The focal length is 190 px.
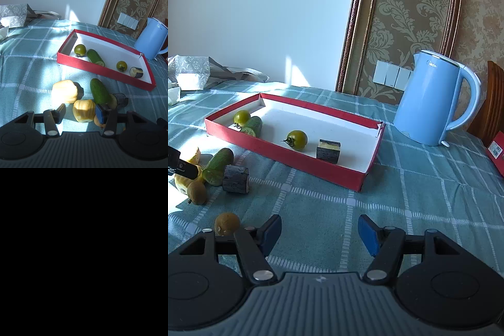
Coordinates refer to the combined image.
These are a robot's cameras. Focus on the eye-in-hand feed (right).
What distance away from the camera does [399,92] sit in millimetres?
697

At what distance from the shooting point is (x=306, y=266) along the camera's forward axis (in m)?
0.180

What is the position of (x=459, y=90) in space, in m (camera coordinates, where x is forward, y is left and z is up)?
(0.383, -0.310, 0.192)

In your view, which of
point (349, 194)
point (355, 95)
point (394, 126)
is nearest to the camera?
point (349, 194)

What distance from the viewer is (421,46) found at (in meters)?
0.574

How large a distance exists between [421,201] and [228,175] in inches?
11.31

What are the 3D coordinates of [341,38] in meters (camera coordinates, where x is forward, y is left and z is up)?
(0.638, -0.031, 0.511)

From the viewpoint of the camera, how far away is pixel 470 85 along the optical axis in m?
0.356

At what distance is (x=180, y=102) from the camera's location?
1.392 feet

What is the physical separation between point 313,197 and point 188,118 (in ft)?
1.231

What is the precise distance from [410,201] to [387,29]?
0.620m

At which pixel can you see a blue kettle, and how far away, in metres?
(429, 100), 0.416 metres

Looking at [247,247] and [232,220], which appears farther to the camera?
[232,220]

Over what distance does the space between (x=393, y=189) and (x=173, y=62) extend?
797 mm

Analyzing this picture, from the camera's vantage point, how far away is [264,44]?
26.77 inches

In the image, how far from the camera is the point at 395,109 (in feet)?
2.034

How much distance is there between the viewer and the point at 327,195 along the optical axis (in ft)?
0.867

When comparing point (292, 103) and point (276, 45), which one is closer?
point (292, 103)
